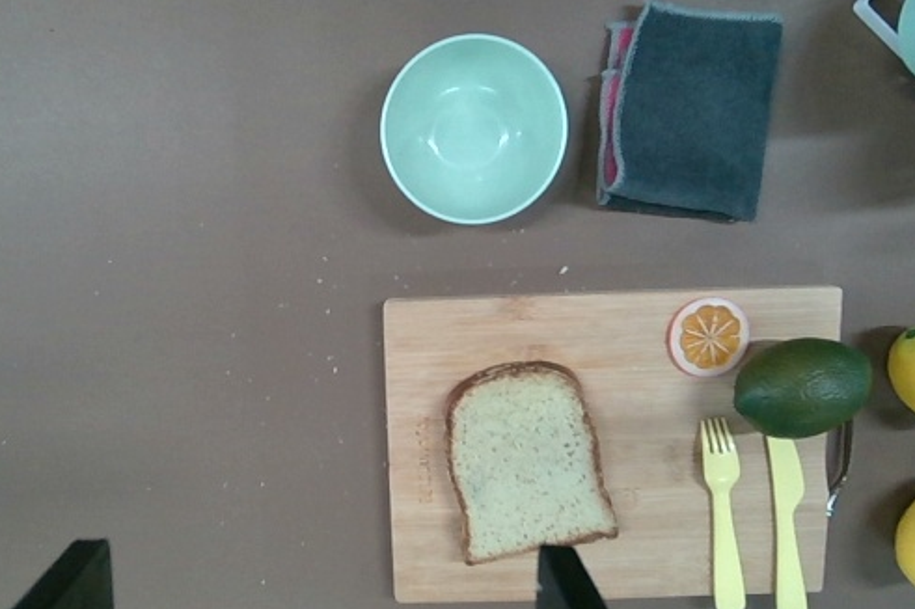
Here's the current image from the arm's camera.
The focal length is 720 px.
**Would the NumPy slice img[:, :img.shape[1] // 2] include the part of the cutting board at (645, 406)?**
no

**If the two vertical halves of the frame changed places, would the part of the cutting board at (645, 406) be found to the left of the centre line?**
yes

